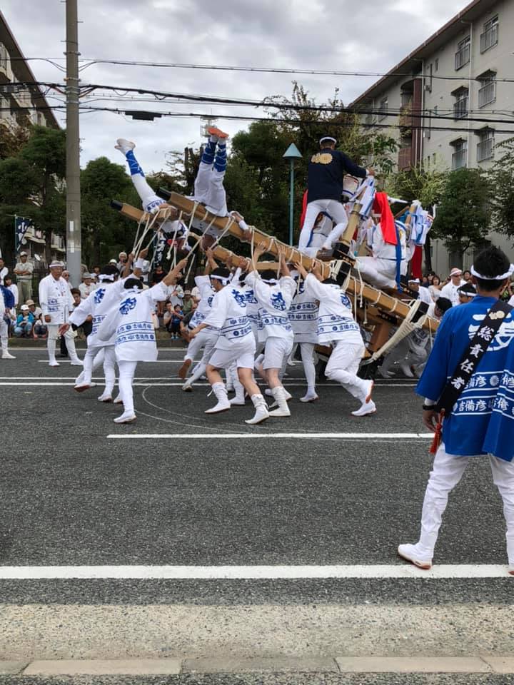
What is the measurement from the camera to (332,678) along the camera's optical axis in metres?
2.79

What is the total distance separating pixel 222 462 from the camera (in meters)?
6.10

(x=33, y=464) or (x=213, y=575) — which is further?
(x=33, y=464)

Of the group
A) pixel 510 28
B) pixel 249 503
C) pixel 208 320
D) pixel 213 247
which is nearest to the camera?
pixel 249 503

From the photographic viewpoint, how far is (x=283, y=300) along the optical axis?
8.72 meters

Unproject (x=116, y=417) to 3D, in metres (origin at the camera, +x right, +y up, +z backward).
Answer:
(-1.66, -0.88, -8.13)

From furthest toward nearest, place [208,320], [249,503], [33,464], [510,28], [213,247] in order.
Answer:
1. [510,28]
2. [213,247]
3. [208,320]
4. [33,464]
5. [249,503]

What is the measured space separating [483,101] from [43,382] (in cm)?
2589

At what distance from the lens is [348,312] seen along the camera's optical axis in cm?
872

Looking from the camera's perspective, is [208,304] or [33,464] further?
[208,304]

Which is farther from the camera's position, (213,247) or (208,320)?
(213,247)

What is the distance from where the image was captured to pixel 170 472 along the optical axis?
577cm

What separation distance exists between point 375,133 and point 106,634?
94.1 ft

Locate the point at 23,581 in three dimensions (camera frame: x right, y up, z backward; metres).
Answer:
(-1.23, -1.26, -3.61)

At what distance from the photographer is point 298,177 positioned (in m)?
29.3

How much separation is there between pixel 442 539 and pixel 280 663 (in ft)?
5.80

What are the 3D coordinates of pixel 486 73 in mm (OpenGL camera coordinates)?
(9702, 11392, -29016)

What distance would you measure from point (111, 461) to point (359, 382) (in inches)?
132

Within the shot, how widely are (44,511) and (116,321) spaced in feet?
13.9

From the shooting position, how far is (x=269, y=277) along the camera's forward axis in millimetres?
8828

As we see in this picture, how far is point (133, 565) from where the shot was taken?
12.6ft

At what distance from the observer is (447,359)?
382cm

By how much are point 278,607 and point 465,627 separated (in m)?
0.88
